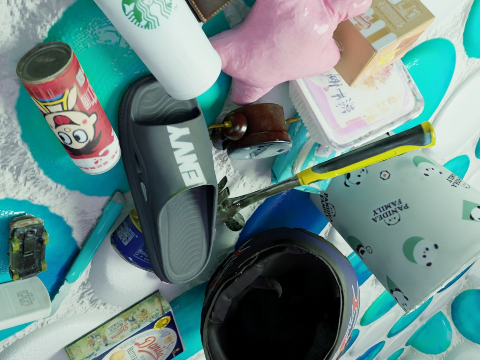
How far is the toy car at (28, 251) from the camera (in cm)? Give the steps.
Edge pixels: (28, 214), (28, 278)
Physical size across the view ≈ 7.4 cm
Apparent size = 278 − 214 = 64 px
Focal length ≈ 480 px
Depth = focal length × physical size ÷ apparent size = 480 × 7.4 ÷ 64 = 55.5 cm
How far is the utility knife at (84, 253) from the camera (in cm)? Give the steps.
Edge pixels: (123, 195), (49, 316)
Physical size across the view ≈ 18.9 cm
Apparent size = √((123 − 49)² + (316 − 195)²) = 142 px
Depth = focal length × physical size ÷ apparent size = 480 × 18.9 ÷ 142 = 63.9 cm
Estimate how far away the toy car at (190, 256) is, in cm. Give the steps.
Edge pixels: (188, 223), (188, 281)
Physical size across the view ≈ 9.1 cm
Apparent size = 281 − 223 = 58 px
Depth = focal length × physical size ÷ apparent size = 480 × 9.1 ÷ 58 = 75.3 cm
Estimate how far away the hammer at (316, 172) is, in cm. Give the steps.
Edge pixels: (217, 206), (435, 143)
Physical size across the view ≈ 32.3 cm
Apparent size = √((435 − 217)² + (206 − 143)²) = 227 px
Depth = focal length × physical size ÷ apparent size = 480 × 32.3 ÷ 227 = 68.3 cm
